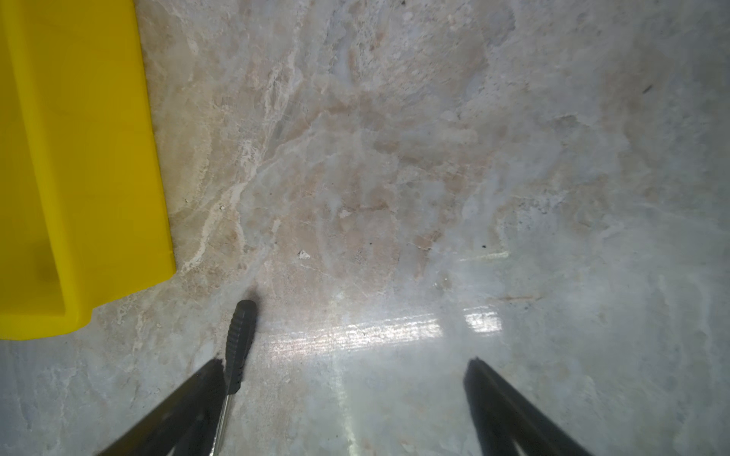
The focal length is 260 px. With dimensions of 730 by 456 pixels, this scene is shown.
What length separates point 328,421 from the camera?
0.677ft

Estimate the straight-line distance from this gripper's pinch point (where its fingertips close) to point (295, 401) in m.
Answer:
0.150

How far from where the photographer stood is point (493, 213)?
0.166 meters

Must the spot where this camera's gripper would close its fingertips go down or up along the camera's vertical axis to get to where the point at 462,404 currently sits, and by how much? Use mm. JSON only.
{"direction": "down", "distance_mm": 69}

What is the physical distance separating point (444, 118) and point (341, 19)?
92 mm

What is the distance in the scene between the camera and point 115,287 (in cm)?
16.3

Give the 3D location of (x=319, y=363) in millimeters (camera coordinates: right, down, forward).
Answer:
(-23, 101, 202)

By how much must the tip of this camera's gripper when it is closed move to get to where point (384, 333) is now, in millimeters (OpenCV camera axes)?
(28, 23, 95)

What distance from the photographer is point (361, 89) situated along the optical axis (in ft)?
0.568

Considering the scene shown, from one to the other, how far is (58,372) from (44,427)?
74 millimetres

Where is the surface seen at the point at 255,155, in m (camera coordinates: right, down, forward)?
(-0.070, -0.050, 0.193)

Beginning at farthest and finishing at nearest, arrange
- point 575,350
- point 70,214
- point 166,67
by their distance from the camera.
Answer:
point 166,67 → point 575,350 → point 70,214

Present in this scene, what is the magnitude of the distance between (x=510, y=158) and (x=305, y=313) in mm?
175

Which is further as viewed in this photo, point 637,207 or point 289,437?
point 289,437

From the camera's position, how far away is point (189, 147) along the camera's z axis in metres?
0.202

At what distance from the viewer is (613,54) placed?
145mm

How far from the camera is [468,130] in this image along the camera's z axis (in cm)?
16.3

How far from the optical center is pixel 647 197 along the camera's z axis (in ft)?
0.488

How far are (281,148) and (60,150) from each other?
118mm

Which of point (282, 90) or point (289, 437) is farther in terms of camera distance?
point (289, 437)

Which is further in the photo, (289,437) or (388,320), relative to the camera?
(289,437)

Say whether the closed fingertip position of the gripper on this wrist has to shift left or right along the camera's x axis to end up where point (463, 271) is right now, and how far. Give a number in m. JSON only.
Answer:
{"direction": "right", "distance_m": 0.079}

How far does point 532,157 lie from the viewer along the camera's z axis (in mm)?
158

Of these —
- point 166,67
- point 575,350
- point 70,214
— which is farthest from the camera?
point 166,67

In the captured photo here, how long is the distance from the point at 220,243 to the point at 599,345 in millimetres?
271

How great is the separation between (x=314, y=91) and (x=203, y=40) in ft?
0.308

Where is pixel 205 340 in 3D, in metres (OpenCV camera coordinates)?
(-0.123, 0.092, 0.222)
